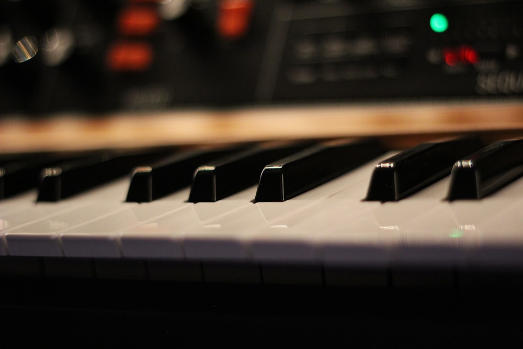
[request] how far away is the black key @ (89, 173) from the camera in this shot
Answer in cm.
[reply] 31.7 cm
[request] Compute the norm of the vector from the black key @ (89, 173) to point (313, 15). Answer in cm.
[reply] 11.1 cm
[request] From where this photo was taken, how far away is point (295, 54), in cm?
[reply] 34.3 cm
